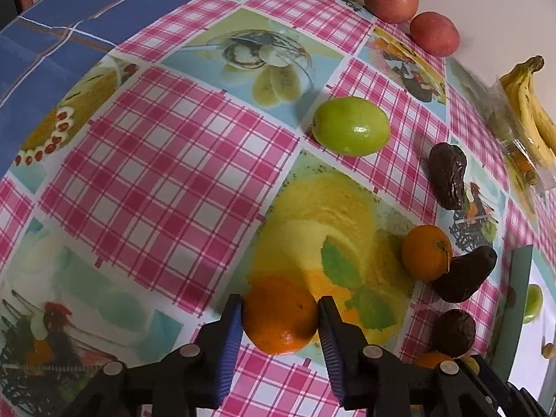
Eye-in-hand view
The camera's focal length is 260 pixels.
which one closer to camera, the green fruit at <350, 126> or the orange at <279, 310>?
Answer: orange
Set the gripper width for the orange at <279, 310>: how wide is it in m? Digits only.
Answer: 0.032
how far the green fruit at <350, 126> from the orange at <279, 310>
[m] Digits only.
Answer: 0.106
